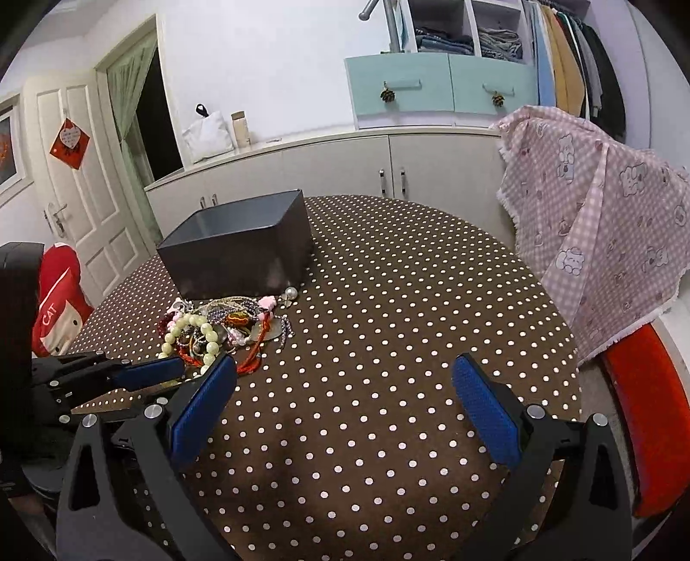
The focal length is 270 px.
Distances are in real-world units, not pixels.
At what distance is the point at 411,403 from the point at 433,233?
0.670ft

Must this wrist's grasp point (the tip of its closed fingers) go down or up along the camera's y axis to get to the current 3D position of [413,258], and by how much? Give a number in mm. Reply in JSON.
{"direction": "up", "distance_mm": 60}

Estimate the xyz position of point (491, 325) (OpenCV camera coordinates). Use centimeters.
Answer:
(10.7, 3.0, 17.0)

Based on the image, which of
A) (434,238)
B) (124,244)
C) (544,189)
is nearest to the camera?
(434,238)

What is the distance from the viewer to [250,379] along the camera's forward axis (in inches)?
6.59

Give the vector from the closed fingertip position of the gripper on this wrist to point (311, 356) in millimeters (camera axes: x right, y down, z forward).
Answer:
(-23, 14, 49)

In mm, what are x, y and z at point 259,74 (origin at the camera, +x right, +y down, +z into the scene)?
(-431, -1067, 1014)

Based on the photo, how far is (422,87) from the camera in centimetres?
72.8

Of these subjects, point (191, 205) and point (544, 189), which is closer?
point (544, 189)

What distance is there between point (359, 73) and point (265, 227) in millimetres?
873

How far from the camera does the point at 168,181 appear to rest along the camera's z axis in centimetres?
95.6

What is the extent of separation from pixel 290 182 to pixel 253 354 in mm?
862

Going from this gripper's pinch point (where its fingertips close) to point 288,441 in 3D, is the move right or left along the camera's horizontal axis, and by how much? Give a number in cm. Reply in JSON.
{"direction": "left", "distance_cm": 3.2}

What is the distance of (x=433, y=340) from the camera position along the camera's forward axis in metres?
0.17

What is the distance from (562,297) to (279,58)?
150.3 centimetres

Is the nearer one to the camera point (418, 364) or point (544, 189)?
point (418, 364)

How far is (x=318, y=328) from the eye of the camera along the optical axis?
19.9 centimetres

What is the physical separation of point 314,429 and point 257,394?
47 mm

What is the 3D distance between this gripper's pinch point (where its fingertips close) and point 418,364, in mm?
57

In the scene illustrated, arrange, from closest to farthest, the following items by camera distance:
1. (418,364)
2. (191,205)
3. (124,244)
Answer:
(418,364), (191,205), (124,244)

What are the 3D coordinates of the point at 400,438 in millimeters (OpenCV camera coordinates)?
(30, 82, 122)

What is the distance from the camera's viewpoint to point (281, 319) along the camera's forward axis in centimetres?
20.7

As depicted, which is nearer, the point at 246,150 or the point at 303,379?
the point at 303,379

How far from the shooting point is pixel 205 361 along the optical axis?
167 mm

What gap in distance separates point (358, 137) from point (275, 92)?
68.3cm

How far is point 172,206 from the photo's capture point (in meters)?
1.03

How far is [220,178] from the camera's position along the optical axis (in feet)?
3.07
